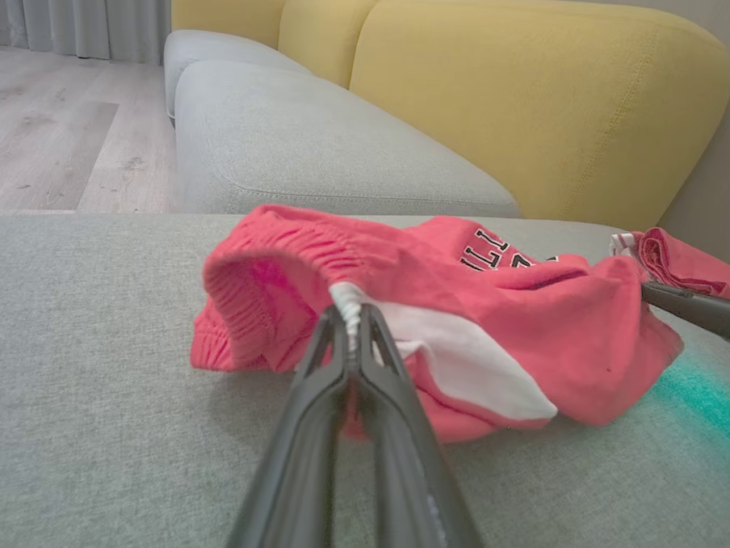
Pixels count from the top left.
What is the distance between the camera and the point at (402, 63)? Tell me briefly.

Somewhere near 117.8 centimeters.

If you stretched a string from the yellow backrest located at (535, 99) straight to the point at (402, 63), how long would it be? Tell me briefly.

Roughly 55.5 centimeters in a straight line.

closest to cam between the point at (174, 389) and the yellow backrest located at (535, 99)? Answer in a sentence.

It's the point at (174, 389).

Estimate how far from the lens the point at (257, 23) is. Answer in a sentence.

The point at (257, 23) sits about 228.5 centimeters away.

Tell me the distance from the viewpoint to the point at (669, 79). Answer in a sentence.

I'd say 62.0 centimeters.

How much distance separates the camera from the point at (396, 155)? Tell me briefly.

Roughly 67.3 centimeters from the viewpoint.

